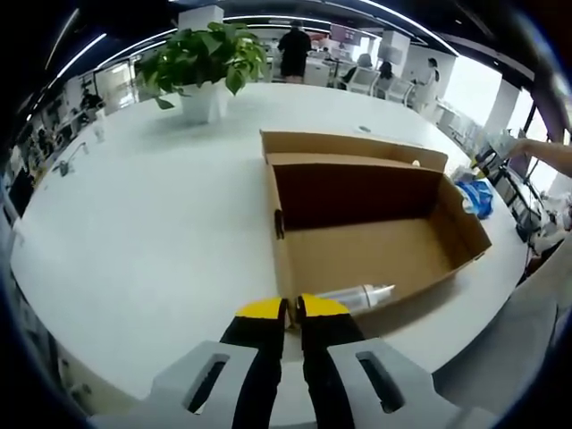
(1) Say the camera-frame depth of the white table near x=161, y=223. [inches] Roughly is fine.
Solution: 9in
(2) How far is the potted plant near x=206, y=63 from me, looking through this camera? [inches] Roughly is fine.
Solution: 11in
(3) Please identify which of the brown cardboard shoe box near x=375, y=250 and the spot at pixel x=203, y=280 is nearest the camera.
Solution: the spot at pixel x=203, y=280
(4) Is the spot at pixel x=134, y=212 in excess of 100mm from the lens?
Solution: yep
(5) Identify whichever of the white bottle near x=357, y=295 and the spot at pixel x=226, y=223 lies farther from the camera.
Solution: the spot at pixel x=226, y=223
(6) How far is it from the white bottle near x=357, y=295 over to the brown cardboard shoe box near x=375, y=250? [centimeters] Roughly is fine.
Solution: 9cm
